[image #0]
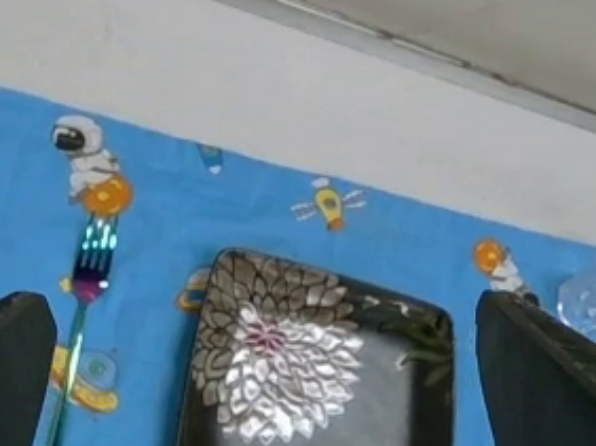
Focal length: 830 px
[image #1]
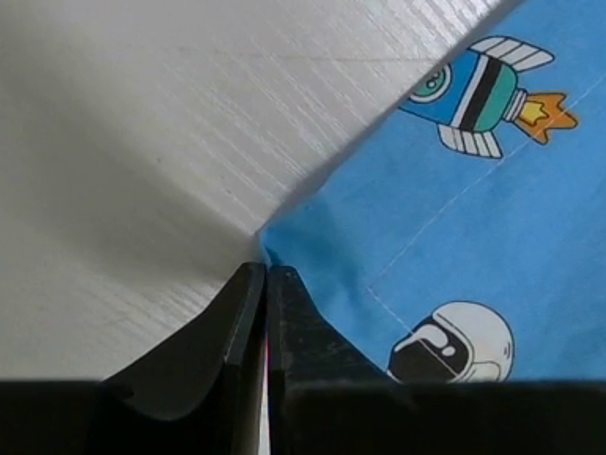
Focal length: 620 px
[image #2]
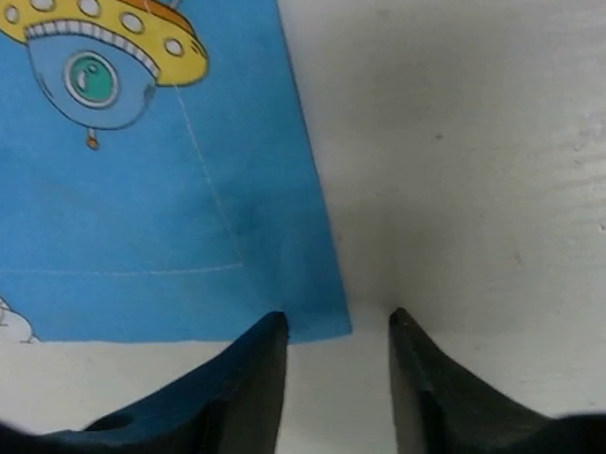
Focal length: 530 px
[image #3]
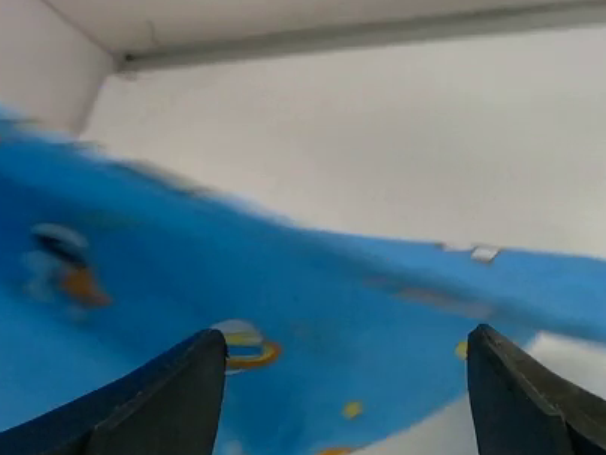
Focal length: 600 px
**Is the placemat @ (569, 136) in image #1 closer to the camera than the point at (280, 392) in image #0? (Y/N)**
Y.

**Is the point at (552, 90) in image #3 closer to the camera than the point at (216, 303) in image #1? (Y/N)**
N.

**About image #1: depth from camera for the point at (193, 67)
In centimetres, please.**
~12.7 cm.

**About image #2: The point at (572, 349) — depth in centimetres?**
~13.6 cm.

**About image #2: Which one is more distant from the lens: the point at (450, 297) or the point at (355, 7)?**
The point at (450, 297).

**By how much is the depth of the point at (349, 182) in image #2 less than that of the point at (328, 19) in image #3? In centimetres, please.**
56.2 cm.

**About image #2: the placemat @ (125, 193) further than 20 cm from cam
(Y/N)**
N.

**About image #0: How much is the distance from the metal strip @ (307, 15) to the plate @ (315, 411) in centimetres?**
~35.0 cm.

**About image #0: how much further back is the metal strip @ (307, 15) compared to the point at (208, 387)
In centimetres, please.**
~18.9 cm.

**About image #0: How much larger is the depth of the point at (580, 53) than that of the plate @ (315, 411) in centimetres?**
~20.3 cm.

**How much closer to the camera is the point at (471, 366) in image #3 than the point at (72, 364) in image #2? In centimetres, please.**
5.7 cm.

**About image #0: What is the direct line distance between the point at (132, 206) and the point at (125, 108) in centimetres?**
~8.1 cm.

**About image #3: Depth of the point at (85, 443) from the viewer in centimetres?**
~8.1 cm.

